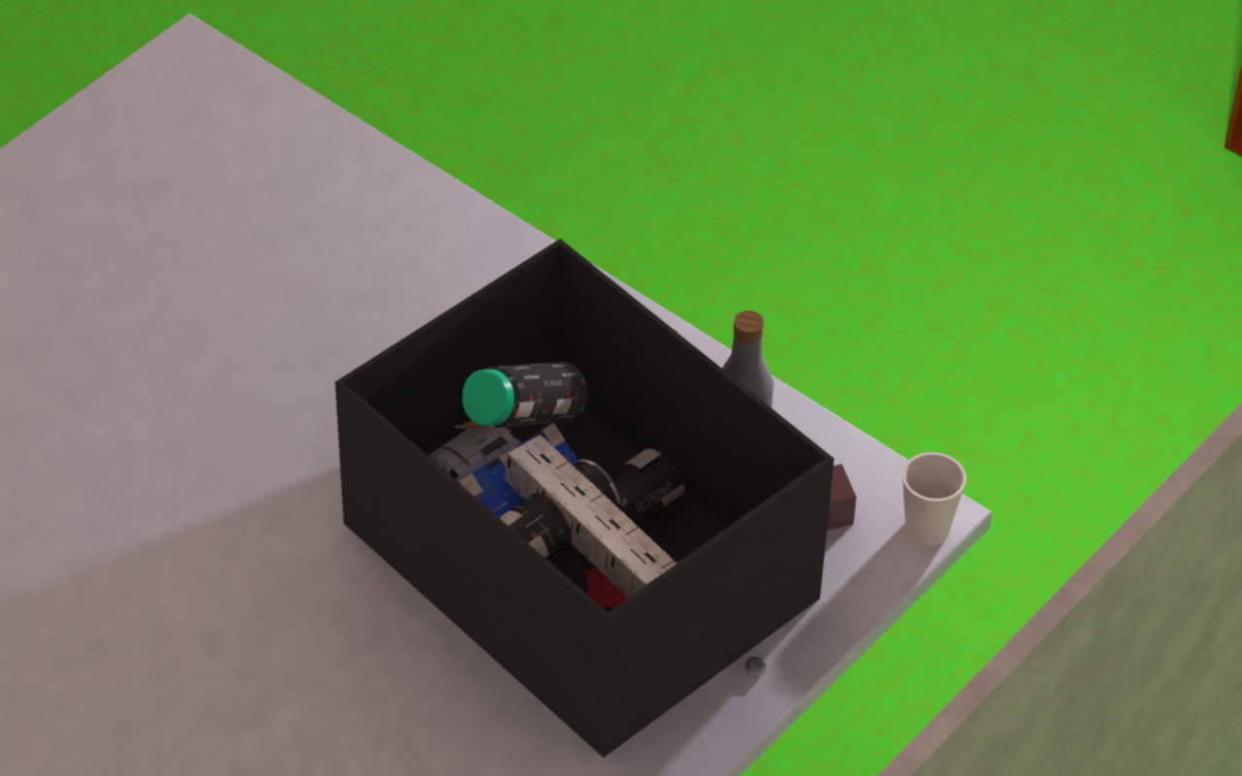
depth reading for the nut at x=757, y=662 = 3.50 m
depth reading for the cup at x=931, y=497 = 3.63 m
depth reading for the jar at x=525, y=395 = 3.42 m
